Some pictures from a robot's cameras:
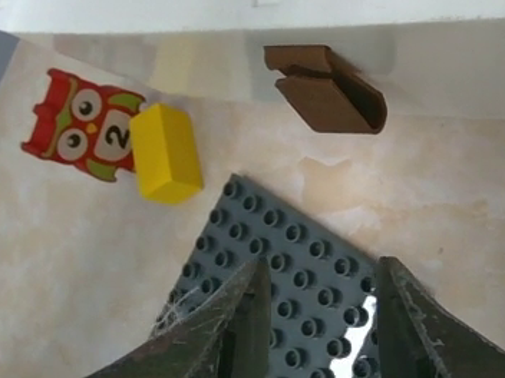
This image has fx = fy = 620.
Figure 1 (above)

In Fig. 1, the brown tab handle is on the right.
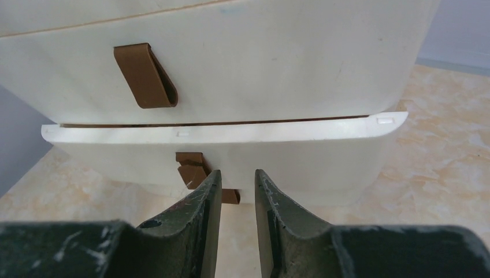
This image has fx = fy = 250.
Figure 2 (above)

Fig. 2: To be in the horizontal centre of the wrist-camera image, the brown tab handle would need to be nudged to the right.
